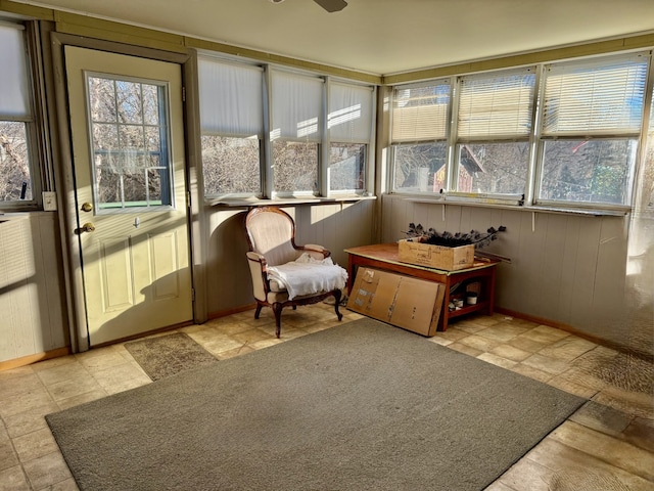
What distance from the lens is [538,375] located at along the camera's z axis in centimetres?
303

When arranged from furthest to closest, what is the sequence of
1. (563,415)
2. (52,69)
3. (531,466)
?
1. (52,69)
2. (563,415)
3. (531,466)

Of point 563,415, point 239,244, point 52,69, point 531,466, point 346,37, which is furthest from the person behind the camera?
point 239,244

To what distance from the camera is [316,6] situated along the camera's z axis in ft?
9.32

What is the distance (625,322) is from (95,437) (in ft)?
11.4

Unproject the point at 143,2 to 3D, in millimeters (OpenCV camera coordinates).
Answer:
(-1155, -1528, 2842)

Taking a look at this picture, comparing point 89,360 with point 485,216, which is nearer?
point 89,360

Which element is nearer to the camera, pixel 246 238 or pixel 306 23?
pixel 306 23

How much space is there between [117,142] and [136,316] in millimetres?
1355

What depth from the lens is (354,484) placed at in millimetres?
1979

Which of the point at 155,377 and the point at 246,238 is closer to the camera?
the point at 155,377

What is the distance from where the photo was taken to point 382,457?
2.16 meters

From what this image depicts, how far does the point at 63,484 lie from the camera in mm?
1971

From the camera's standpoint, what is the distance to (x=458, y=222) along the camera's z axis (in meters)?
4.55

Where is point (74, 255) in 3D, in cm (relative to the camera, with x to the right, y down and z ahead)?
(-180, 7, 321)

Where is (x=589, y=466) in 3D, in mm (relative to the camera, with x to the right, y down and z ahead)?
(1229, 1038, 2117)

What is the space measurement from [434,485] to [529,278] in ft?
8.63

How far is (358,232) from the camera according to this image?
5211 mm

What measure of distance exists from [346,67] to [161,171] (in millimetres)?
2217

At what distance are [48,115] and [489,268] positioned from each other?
3692mm

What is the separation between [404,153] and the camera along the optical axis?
5098mm

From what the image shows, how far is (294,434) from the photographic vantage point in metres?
2.34

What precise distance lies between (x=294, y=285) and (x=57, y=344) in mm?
1770
